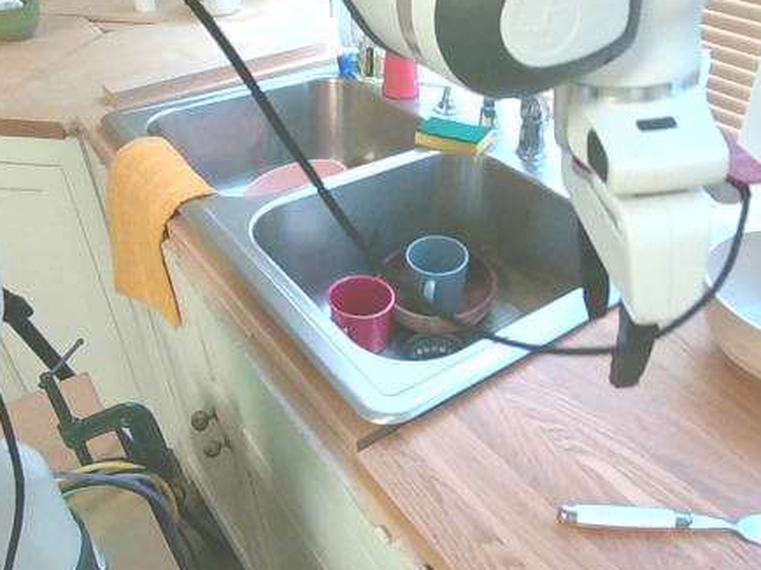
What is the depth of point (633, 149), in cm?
36.7
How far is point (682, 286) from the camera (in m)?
0.383
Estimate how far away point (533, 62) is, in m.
0.330
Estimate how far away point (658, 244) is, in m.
0.373
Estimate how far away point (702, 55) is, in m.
0.389
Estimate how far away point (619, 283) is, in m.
0.419
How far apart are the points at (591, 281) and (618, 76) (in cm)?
20.6
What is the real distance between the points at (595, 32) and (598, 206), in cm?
14.6
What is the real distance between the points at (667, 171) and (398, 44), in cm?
16.5
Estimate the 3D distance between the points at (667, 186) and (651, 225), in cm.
2.2
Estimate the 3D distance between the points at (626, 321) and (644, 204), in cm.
10.1
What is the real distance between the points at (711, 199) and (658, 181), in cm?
3.4
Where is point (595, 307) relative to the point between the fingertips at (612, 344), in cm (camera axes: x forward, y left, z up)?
3.0, 0.6, 2.7
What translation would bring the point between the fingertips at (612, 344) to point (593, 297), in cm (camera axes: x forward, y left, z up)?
2.5, 0.8, 3.5
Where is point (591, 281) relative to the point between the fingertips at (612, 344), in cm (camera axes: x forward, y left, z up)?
1.7, 1.2, 4.8
